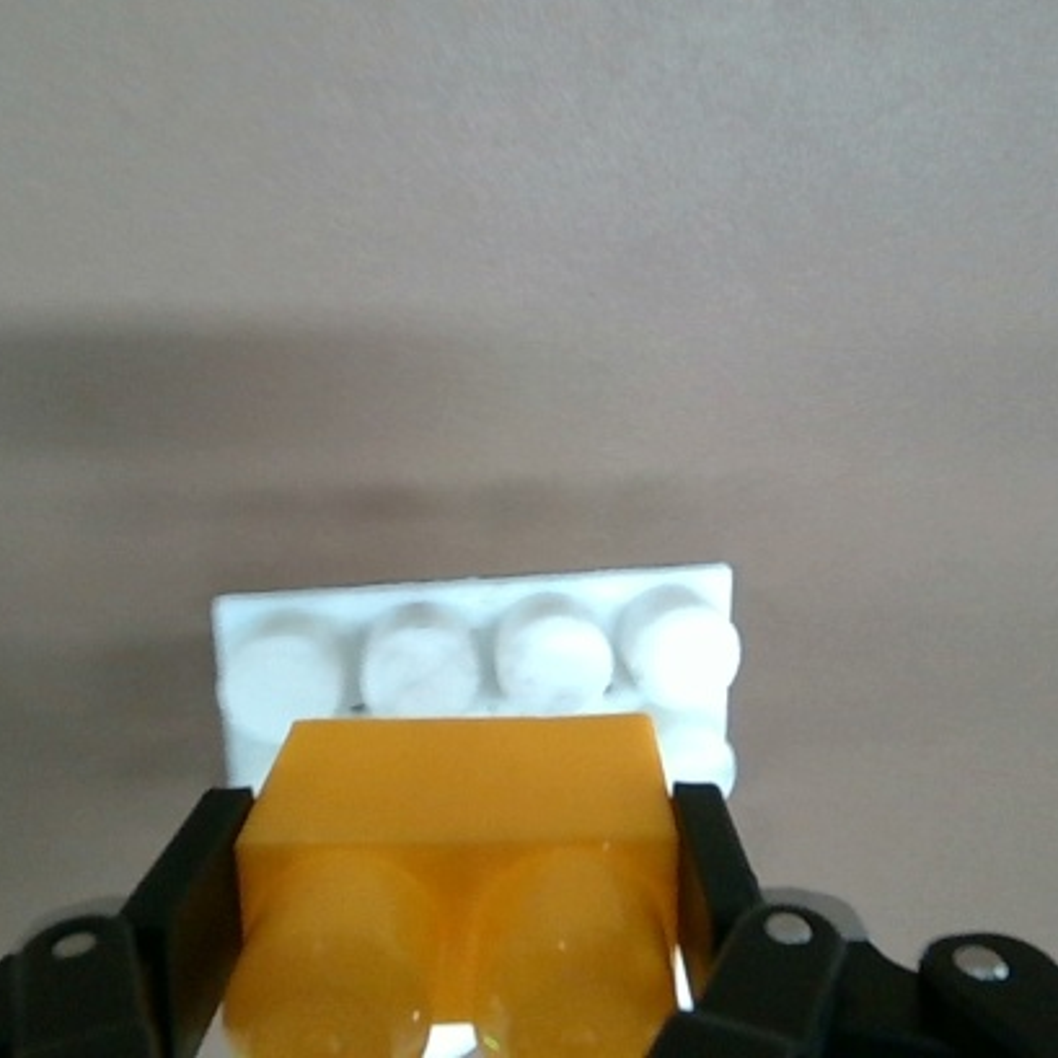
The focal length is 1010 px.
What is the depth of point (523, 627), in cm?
23.5
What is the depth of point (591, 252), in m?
0.235
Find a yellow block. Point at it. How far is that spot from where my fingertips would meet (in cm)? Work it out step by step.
Where the fingertips would meet: pixel (465, 827), depth ≈ 16.4 cm
Yellow block: pixel (472, 865), depth ≈ 13.9 cm
Forward = object depth - fingertip depth = 13.9 - 16.4 = -2.5 cm
Right of the fingertips ≈ 0.3 cm
Down from the fingertips ≈ -0.4 cm
Distance = √(forward² + right² + down²) = √((-2.5)² + 0.3² + (-0.4)²) = 2.5 cm
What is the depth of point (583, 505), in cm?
24.9
